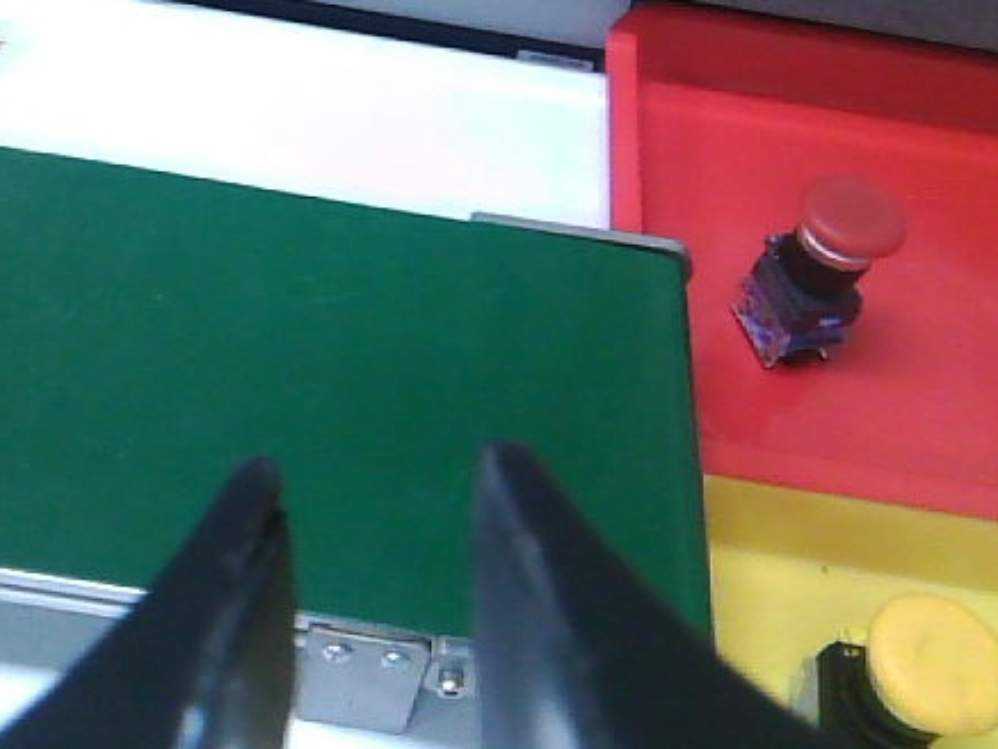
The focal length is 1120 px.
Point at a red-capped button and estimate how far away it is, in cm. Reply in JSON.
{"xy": [850, 220], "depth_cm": 38.8}
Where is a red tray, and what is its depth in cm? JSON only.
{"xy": [962, 398], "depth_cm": 43.3}
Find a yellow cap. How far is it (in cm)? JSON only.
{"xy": [937, 665], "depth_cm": 28.8}
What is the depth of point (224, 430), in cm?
32.2
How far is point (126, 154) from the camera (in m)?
0.48
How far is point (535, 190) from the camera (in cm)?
48.9
